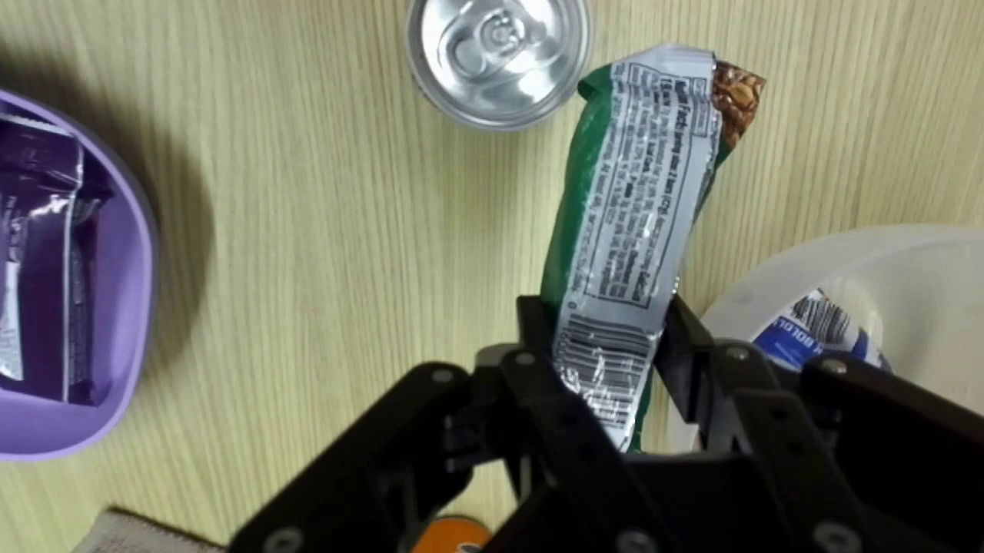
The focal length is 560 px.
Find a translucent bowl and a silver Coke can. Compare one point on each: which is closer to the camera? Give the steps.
Translucent bowl: at (756, 279), depth ≈ 25.4 cm
Silver Coke can: at (500, 57), depth ≈ 16.3 cm
Comparison: 16.3 < 25.4
Closer: silver Coke can
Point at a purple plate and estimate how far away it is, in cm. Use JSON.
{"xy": [143, 307], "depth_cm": 25.7}
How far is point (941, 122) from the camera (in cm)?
28.5
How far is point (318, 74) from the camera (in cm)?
25.7
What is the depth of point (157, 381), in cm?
30.5
